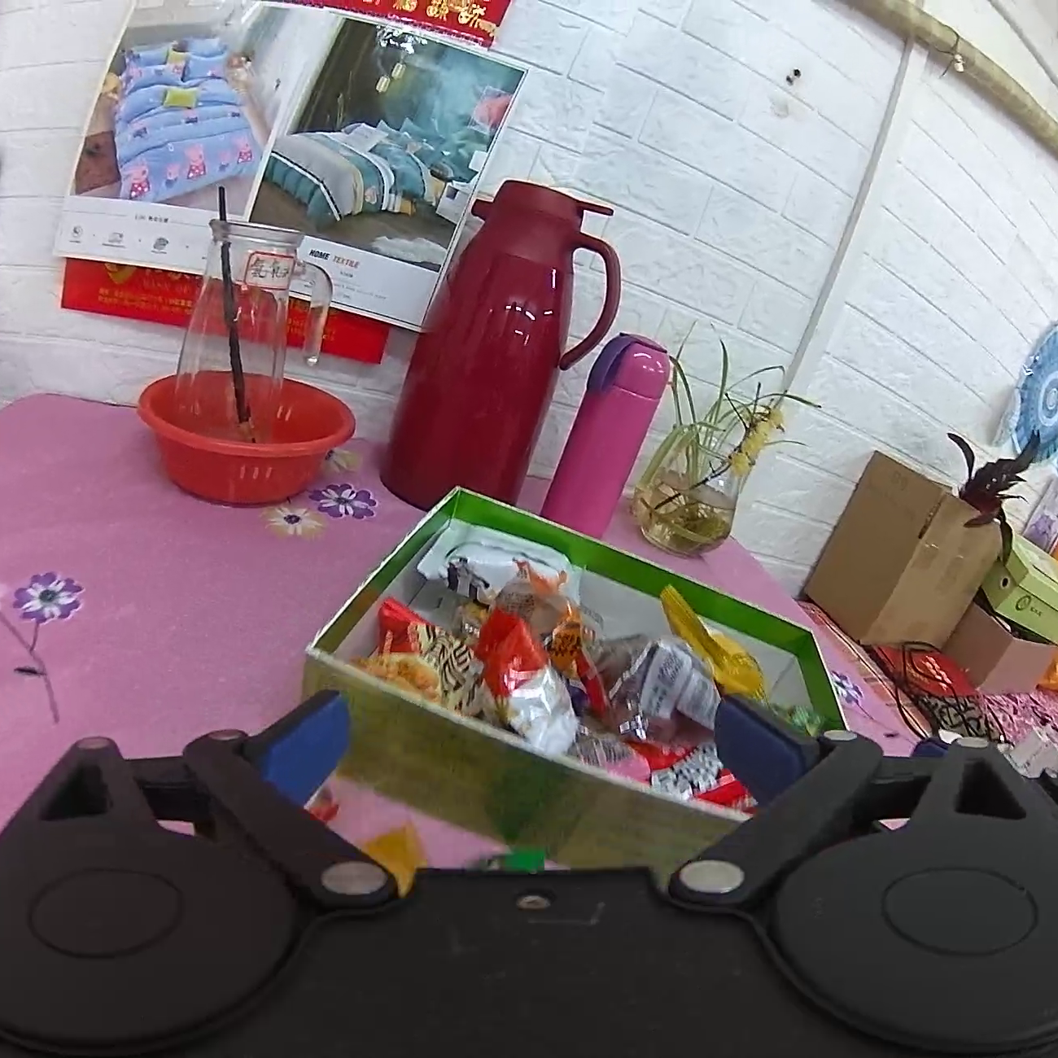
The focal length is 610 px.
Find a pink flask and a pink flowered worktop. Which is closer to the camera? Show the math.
Pink flask: pixel (605, 424), depth ≈ 49.0 cm
Pink flowered worktop: pixel (112, 587), depth ≈ 29.9 cm
Depths: 29.9 < 49.0
Closer: pink flowered worktop
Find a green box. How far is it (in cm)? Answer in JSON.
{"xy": [519, 782], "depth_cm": 23.2}
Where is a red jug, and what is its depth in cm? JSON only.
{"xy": [511, 351], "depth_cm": 47.9}
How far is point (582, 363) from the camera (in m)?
0.620
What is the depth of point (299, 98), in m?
0.389
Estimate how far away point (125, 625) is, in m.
0.280
